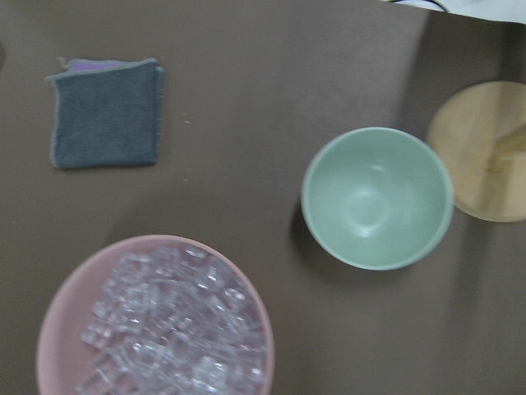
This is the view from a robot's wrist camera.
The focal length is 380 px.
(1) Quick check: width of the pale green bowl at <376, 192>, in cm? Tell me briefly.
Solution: roughly 13.5 centimetres
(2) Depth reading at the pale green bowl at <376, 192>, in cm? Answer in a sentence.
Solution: It's 40.2 centimetres away.
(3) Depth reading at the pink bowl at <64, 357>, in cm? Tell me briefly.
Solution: Around 33.7 centimetres.
